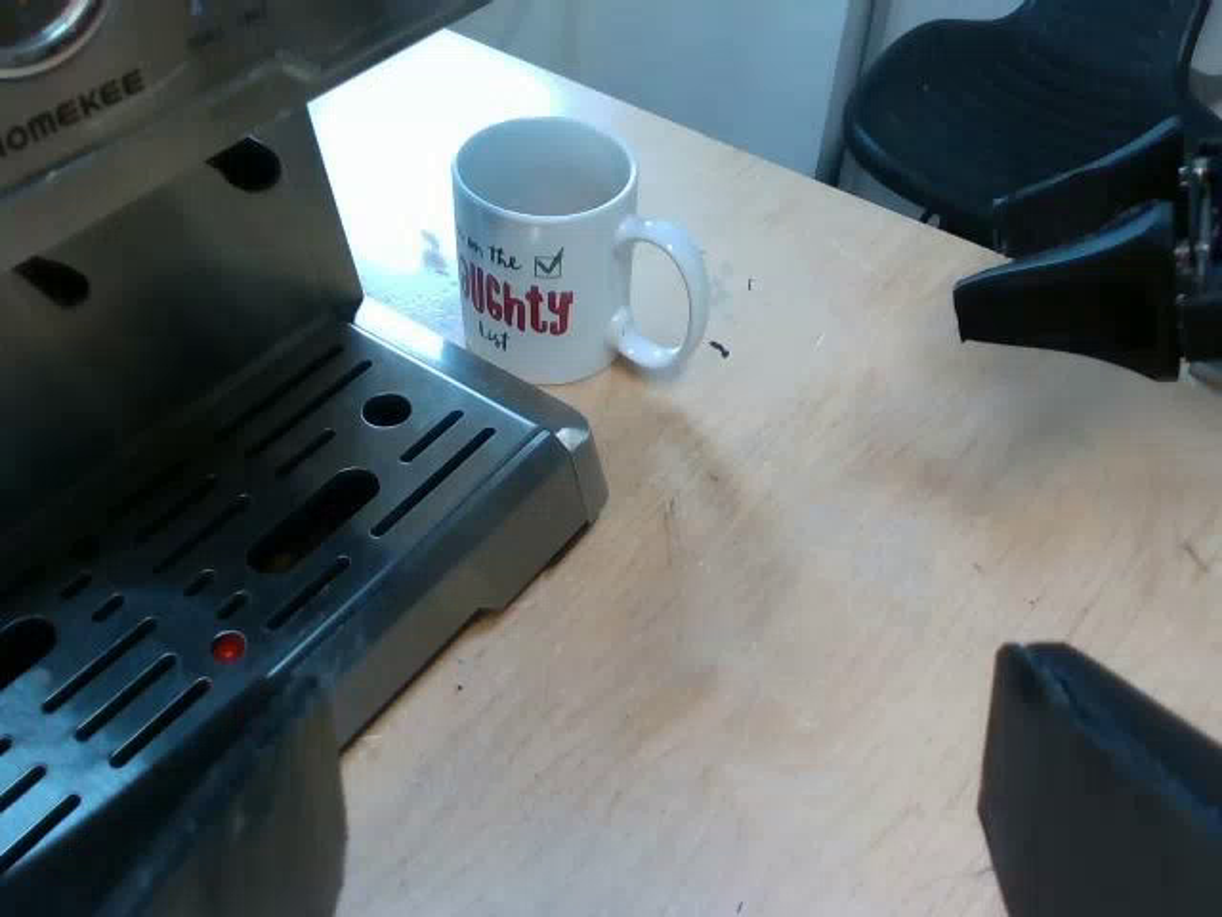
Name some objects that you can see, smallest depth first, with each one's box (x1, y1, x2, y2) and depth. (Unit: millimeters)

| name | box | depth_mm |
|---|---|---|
| silver espresso machine | [0, 0, 607, 917] | 405 |
| white mug | [453, 117, 708, 384] | 472 |
| black chair | [846, 0, 1218, 254] | 1085 |

